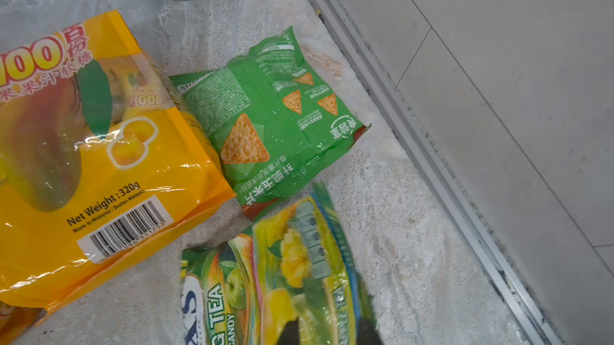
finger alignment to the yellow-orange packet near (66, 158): left by 0.156 metres, up by 0.029 metres
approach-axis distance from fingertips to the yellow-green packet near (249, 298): 0.054 metres
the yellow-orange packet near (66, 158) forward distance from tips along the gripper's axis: 0.090 metres
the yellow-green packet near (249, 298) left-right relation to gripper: left
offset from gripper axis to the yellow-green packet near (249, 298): left by 0.046 metres, down by 0.044 metres
